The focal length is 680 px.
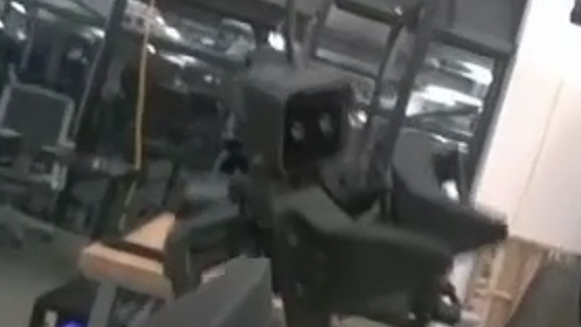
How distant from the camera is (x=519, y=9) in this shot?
4.689 meters

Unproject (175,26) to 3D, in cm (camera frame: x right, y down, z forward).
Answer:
(-75.7, -93.1, 473.2)

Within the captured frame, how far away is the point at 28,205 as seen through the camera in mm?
4575

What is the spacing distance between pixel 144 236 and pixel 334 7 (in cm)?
300.6

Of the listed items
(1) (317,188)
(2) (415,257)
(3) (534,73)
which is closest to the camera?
(2) (415,257)

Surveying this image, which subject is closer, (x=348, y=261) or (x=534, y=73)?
(x=348, y=261)

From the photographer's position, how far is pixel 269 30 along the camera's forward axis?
4712 mm

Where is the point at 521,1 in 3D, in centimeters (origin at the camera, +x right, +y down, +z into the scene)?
(166.1, -116.8, 468.9)

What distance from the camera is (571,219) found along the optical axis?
4.478 metres

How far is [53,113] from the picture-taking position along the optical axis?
14.299ft

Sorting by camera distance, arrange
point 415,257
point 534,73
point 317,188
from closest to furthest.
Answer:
point 415,257
point 317,188
point 534,73

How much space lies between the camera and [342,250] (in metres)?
0.293

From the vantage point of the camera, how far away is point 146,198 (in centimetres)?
436.3

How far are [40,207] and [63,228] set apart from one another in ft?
0.638

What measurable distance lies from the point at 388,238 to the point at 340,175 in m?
0.082

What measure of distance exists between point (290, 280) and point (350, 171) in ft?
0.252

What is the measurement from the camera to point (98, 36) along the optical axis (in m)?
4.704

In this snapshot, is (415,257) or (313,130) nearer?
(415,257)

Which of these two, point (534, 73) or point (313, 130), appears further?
point (534, 73)

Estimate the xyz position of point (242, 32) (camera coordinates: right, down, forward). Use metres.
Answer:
(-0.311, -0.897, 4.725)

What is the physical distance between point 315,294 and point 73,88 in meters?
4.655

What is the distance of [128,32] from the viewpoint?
471.1 cm

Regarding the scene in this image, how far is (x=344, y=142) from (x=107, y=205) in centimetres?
425.3
